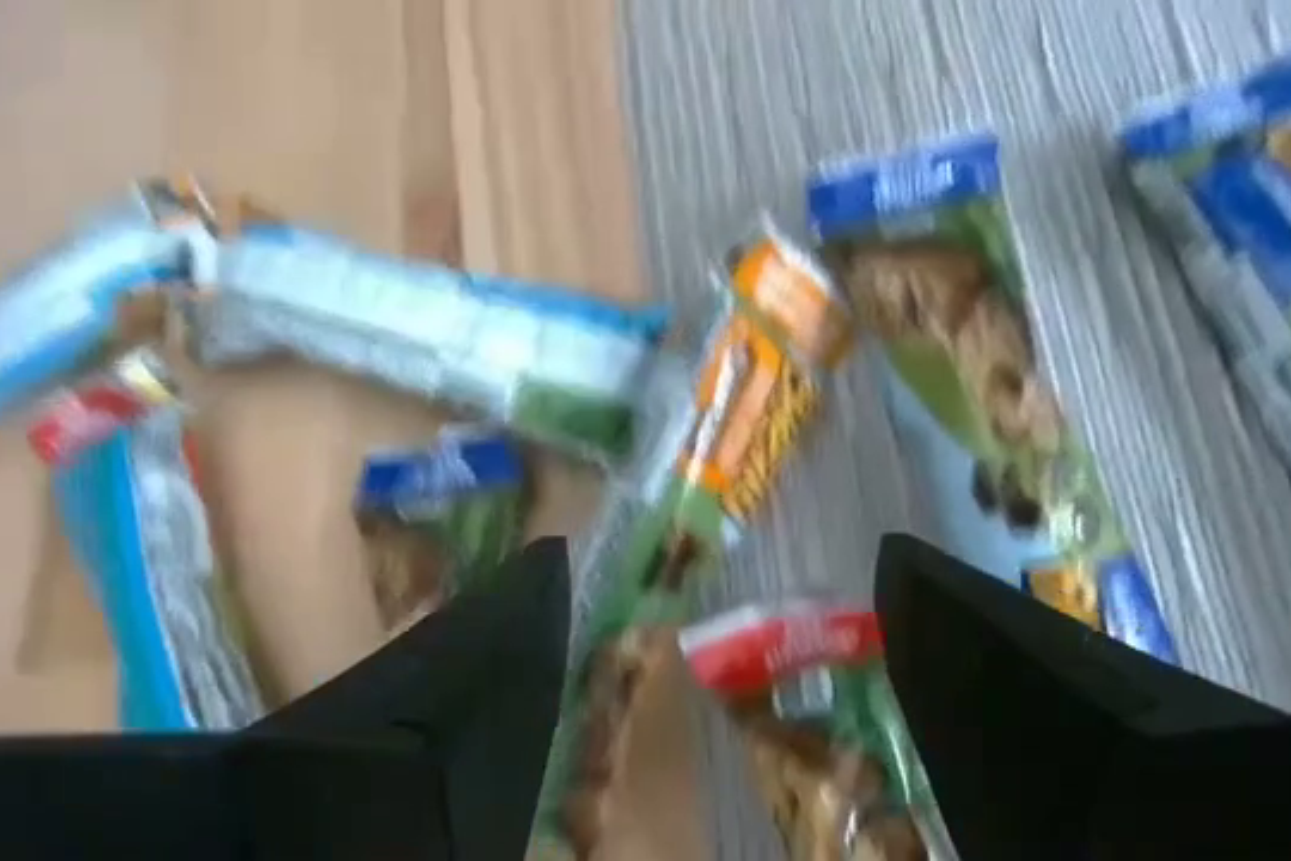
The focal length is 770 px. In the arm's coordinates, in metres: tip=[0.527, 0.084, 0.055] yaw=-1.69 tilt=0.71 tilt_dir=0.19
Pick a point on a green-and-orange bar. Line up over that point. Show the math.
Green-and-orange bar: pixel (696, 467)
Where the gripper would land: (765, 595)
Error right in the picture ≈ -0.010 m
Error up in the picture ≈ 0.023 m
Picture right, in the arm's axes = (cos(yaw), sin(yaw)) = (cos(-1.69), sin(-1.69)) = (-0.119, -0.993)
Picture up, in the arm's axes = (-sin(yaw), cos(yaw)) = (0.993, -0.119)
Move = error right · picture right + error up · picture up = -0.010 · (-0.119, -0.993) + 0.023 · (0.993, -0.119) = (0.024, 0.007) m
New position = tip + move = (0.527, 0.084) + (0.024, 0.007) = (0.551, 0.091) m
Distance to move = √(0.024² + 0.007²) = 0.025 m
Lined up before the move (within 0.02 m)? 0.025 ≥ 0.02, so no
